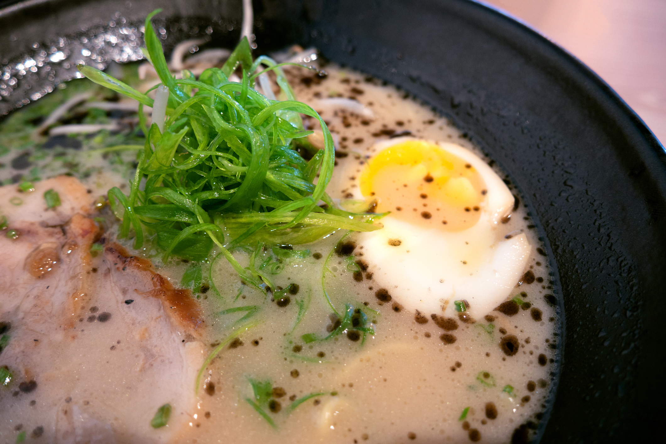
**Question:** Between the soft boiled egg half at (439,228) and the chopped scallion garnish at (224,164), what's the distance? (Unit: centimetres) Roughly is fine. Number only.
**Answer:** 6

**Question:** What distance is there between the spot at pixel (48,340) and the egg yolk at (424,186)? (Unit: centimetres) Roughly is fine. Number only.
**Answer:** 10

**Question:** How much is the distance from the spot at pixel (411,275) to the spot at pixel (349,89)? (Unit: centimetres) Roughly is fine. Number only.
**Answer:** 8

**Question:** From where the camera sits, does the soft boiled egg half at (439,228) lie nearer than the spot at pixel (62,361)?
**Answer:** no

